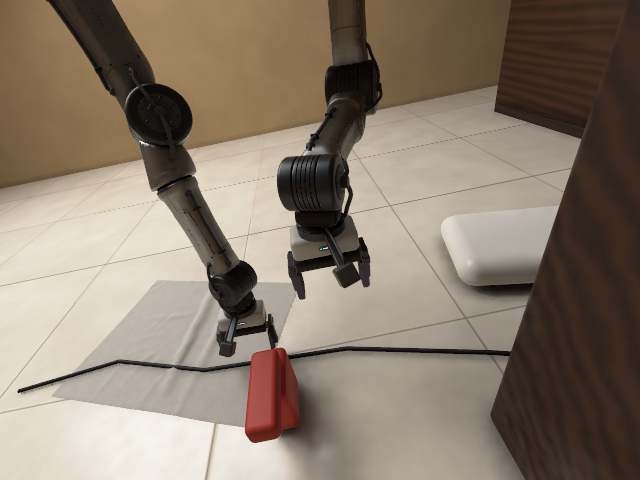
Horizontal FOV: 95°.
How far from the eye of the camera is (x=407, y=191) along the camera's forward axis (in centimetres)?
128.1

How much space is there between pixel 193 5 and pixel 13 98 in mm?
1572

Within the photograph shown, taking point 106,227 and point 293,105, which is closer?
point 106,227

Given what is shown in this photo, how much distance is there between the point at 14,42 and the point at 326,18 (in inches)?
87.21

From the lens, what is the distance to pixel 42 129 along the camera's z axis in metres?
2.376

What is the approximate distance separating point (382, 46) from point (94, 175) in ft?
8.397

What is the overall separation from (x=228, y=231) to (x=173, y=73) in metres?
1.762

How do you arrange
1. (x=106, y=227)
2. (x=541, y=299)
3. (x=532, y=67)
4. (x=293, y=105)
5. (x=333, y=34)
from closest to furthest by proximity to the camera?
(x=541, y=299) → (x=333, y=34) → (x=106, y=227) → (x=532, y=67) → (x=293, y=105)

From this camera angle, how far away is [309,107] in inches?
98.60

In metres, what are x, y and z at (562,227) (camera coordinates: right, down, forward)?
(0.235, -0.012, 0.284)

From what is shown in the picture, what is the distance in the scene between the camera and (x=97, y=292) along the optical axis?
1.062 metres

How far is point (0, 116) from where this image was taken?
2.295m

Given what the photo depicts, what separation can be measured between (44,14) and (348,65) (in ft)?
8.830

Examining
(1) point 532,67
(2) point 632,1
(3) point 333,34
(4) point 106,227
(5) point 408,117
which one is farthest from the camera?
(5) point 408,117

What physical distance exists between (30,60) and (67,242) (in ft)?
5.588

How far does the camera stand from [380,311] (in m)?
0.773

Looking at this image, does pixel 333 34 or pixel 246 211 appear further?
pixel 246 211

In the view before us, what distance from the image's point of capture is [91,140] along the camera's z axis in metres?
2.460

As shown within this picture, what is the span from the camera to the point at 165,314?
2.963 feet

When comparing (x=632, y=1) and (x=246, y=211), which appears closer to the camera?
(x=632, y=1)

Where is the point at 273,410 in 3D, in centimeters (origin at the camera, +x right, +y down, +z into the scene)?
(-7.0, 25.8, 44.4)

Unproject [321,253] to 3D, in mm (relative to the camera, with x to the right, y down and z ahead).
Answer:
(2, 19, 413)

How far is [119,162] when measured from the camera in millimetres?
2582
